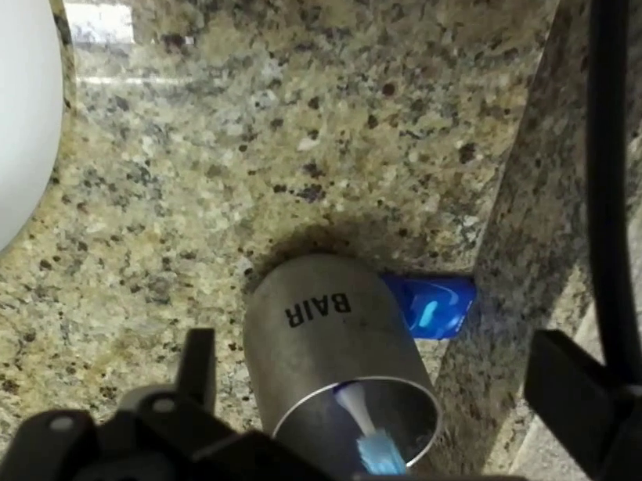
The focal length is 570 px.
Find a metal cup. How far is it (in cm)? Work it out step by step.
Position in the image: (328, 339)
Endpoints: (252, 389), (414, 345)
Size in pixels = √((414 − 252)² + (389 − 345)²) = 168 px
Actual size ≈ 7.9 cm
Depth = focal length × actual size ÷ size in pixels = 570 × 7.9 ÷ 168 = 26.8 cm
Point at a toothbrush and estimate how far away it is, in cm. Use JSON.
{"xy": [380, 456], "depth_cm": 16.6}
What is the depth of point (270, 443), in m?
0.10
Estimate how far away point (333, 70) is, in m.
0.26
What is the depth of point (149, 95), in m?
0.26
